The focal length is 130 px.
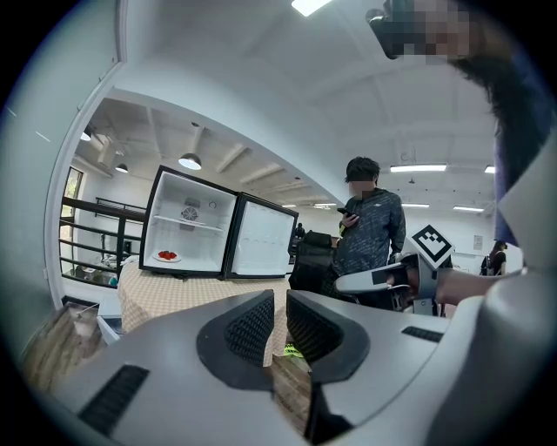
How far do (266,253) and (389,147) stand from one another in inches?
149.94

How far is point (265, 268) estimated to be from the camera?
2.502 feet

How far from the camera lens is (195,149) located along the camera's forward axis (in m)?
3.613

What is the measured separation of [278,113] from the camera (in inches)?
70.65

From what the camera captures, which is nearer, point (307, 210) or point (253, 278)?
point (253, 278)

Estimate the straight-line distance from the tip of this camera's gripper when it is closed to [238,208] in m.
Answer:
0.601

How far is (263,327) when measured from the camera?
88mm

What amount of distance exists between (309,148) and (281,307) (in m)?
2.633

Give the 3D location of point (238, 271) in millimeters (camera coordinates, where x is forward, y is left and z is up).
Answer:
(655, 218, -249)

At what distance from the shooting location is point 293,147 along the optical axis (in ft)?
6.664

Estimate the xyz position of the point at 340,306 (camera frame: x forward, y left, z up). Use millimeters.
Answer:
(71, -39, -52)

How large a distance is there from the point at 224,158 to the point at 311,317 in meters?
5.275

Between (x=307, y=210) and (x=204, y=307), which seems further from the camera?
(x=307, y=210)

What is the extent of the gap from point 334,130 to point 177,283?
3523 millimetres

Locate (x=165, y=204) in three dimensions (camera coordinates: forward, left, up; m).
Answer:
(0.599, 0.638, 0.113)

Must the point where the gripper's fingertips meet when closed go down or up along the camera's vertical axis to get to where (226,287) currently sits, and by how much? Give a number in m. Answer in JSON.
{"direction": "down", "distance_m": 0.262}

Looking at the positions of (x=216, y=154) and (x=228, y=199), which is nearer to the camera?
(x=228, y=199)

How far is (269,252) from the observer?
2.552 feet

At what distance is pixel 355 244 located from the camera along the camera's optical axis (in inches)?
27.19

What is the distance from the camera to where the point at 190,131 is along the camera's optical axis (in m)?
2.887

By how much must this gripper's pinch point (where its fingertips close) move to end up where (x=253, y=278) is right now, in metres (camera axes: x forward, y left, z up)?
(0.607, 0.156, -0.258)

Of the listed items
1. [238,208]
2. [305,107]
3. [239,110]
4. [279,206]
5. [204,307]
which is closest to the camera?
[204,307]

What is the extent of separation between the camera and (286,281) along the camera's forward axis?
835mm

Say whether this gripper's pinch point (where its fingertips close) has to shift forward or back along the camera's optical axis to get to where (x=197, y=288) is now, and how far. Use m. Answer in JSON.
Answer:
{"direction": "forward", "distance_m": 0.391}

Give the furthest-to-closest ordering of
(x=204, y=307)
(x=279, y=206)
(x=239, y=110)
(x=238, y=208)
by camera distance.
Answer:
(x=239, y=110)
(x=279, y=206)
(x=238, y=208)
(x=204, y=307)

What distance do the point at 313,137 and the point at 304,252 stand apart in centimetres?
234.1

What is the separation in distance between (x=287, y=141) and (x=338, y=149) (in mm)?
1879
